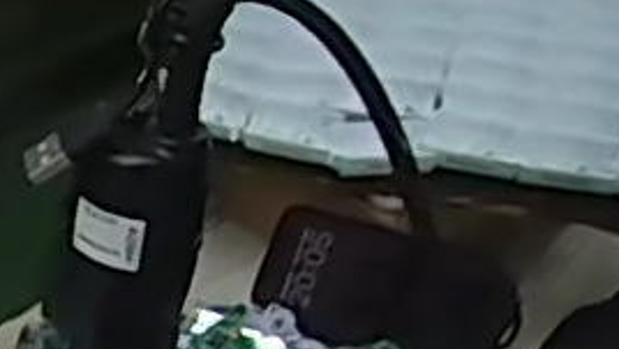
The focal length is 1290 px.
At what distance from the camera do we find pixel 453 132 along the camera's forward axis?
2.588ft

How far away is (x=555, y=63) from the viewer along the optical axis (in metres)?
0.86

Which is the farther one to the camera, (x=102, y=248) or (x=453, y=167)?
(x=453, y=167)

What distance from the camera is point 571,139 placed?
30.93 inches

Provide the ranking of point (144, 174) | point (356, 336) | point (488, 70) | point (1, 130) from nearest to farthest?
point (144, 174)
point (356, 336)
point (488, 70)
point (1, 130)

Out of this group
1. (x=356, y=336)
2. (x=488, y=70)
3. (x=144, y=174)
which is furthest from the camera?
(x=488, y=70)

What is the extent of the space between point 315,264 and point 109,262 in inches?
16.64

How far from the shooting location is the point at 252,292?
0.80 metres

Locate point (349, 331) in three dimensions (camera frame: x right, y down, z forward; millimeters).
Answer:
(24, 93, 773)

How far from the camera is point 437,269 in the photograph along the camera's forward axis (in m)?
0.79

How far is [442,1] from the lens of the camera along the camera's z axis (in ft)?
3.04

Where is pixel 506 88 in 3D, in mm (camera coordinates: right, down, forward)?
(123, -54, 841)

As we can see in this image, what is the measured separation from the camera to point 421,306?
79.2cm

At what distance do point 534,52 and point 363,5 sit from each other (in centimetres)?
12.9

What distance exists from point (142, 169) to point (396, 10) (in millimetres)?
597

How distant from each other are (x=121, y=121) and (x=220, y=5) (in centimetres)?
4.2

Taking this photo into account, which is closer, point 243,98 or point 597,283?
point 243,98

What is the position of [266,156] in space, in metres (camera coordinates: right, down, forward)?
(-0.026, -0.011, 0.778)

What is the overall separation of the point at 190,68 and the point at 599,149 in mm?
472

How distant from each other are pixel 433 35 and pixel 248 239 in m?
0.18

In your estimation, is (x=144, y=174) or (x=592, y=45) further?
(x=592, y=45)

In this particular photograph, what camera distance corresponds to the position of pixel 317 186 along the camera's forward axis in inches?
30.63

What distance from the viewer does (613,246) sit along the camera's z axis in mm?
863
